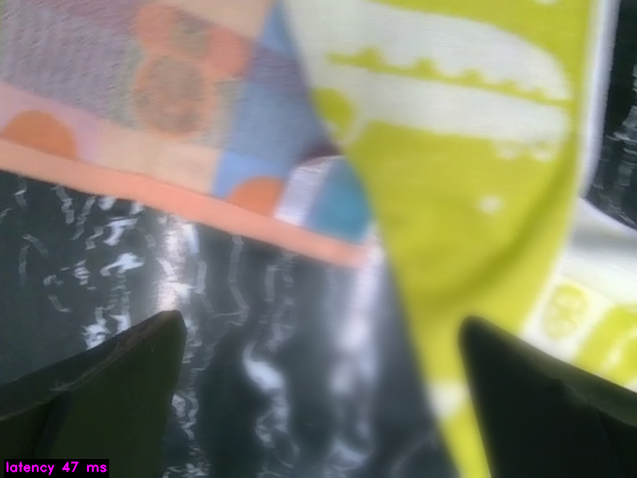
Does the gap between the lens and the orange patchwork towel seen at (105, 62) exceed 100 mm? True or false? true
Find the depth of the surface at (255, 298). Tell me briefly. The camera is 291 mm from the surface at (255, 298).
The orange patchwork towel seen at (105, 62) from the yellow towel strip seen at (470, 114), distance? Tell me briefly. Roughly 171 mm in a straight line.
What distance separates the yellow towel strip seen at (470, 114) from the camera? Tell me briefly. 228 mm.
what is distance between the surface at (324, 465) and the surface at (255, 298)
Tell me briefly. Approximately 122 mm.
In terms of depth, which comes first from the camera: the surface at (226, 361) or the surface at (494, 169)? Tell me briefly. The surface at (494, 169) sits closer.
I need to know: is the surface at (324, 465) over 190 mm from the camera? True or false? true
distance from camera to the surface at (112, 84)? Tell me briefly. Roughly 246 mm from the viewpoint.
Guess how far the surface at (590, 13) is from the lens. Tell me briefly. I'd say 225 mm.
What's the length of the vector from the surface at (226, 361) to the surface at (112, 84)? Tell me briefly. Approximately 162 mm.
